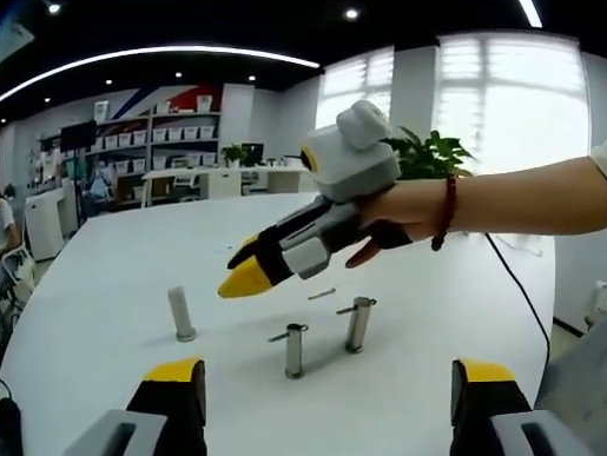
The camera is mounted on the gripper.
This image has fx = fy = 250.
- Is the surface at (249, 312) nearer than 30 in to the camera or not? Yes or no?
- Yes.
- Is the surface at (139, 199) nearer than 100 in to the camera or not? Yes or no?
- No.
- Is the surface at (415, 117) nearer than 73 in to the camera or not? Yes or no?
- No.
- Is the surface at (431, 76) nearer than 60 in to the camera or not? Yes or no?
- No.
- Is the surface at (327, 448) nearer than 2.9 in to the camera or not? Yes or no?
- No.
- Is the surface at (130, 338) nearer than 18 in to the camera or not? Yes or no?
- Yes.
